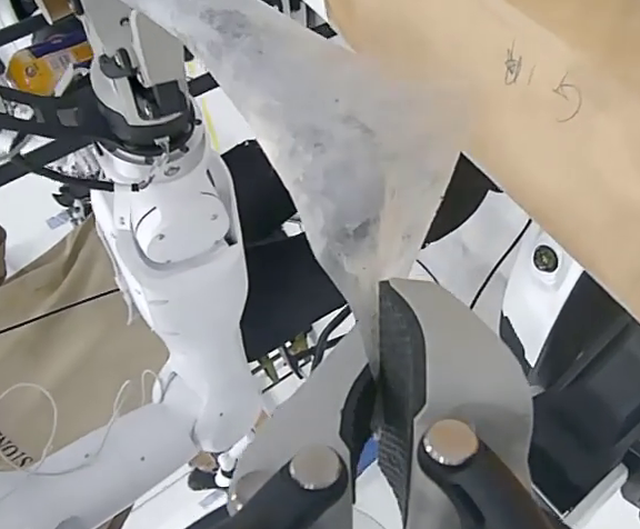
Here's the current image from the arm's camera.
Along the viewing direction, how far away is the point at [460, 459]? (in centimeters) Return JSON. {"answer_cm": 7.9}
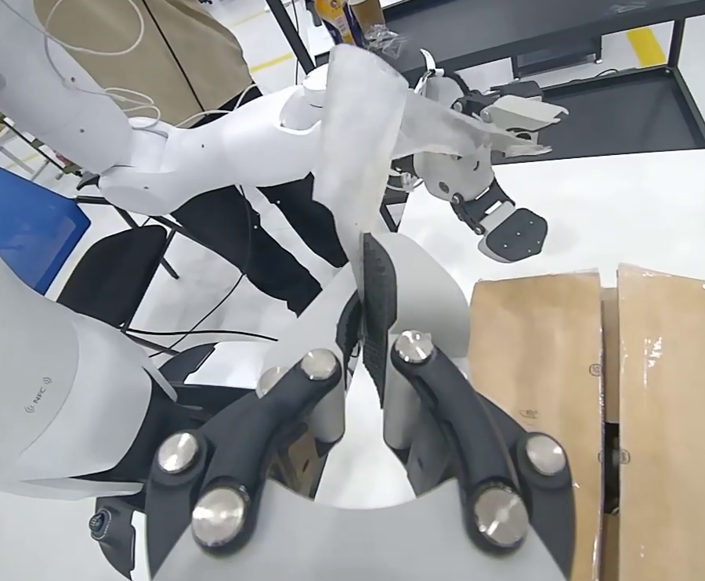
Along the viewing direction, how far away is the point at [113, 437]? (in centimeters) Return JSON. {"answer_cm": 53.7}
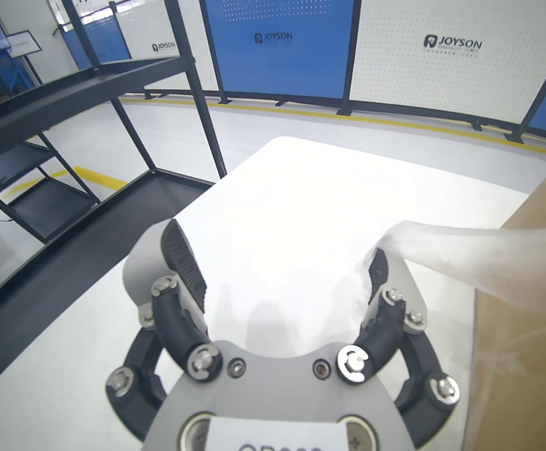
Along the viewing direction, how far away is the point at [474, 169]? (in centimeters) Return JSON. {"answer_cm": 130.6}
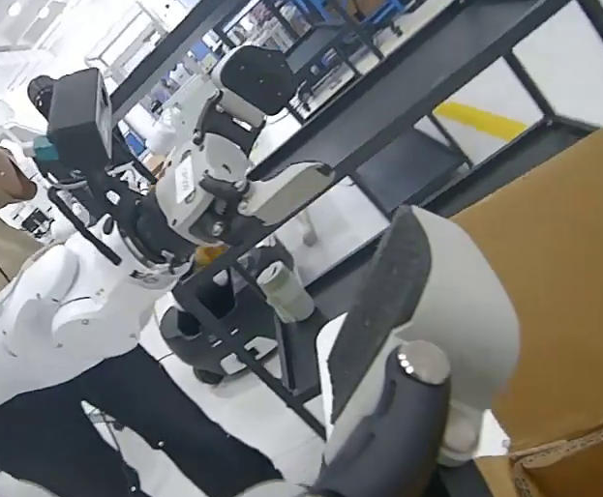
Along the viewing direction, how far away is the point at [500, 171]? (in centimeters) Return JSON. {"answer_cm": 114.8}
